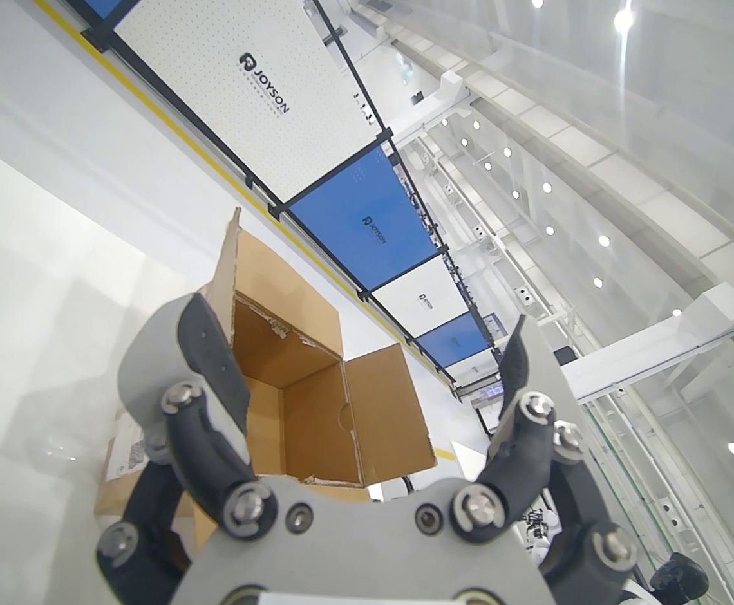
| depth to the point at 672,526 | 5.13 m |
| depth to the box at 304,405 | 0.60 m |
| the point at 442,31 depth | 6.45 m |
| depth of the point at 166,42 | 1.70 m |
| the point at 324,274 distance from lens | 3.17 m |
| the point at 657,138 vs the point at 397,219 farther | The point at 657,138 |
